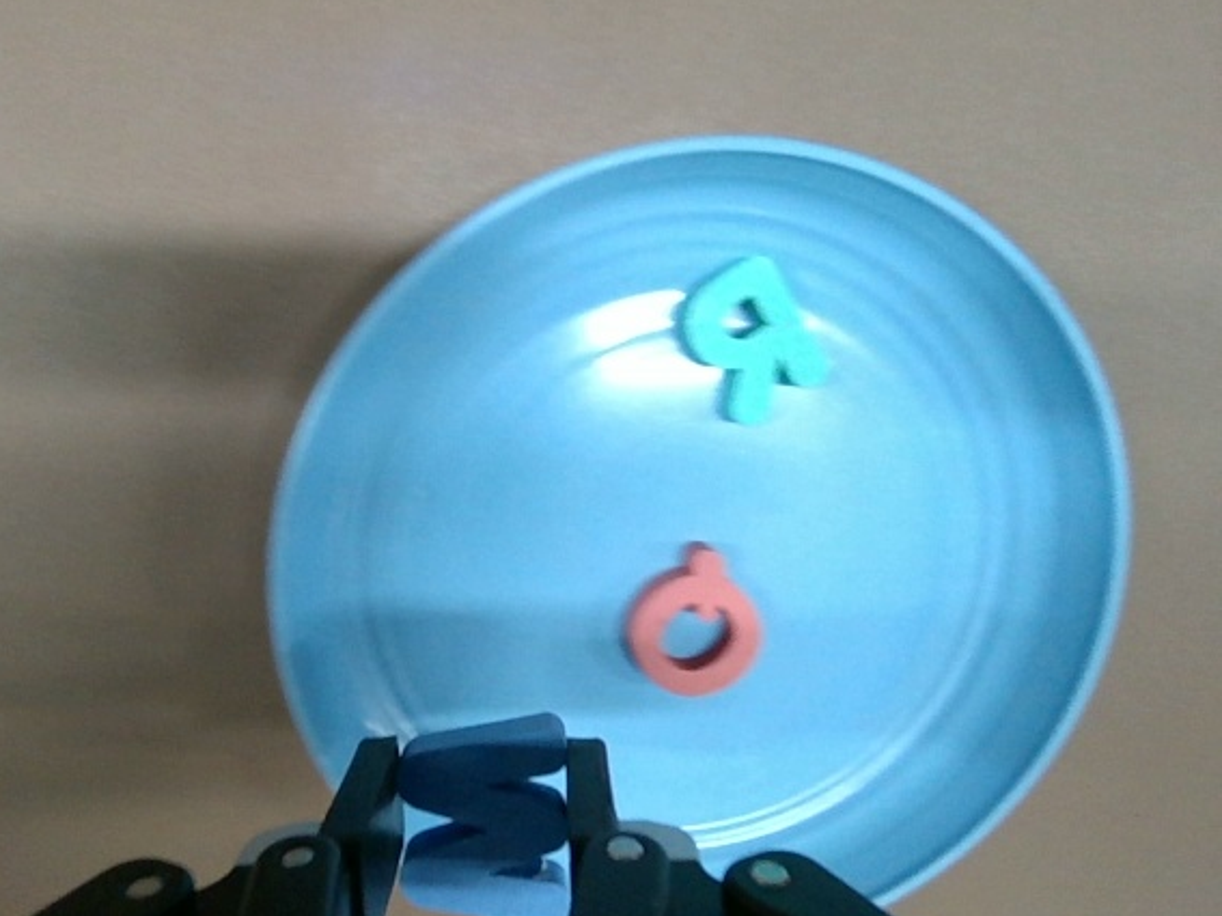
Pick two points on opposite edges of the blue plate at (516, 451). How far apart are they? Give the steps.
True span ≈ 19.0 cm
Edges: (311, 399), (1120, 595)
Span in pixels = √((1120 - 311)² + (595 - 399)²) = 832 px
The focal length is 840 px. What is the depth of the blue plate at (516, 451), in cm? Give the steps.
Depth = focal length × true span / span in pixels = 840 × 19.0 / 832 = 19.2 cm
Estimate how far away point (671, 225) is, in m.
0.185
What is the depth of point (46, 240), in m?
0.185
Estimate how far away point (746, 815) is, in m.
0.222
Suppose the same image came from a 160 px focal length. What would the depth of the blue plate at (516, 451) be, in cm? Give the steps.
Depth = focal length × true span / span in pixels = 160 × 19.0 / 832 = 3.7 cm
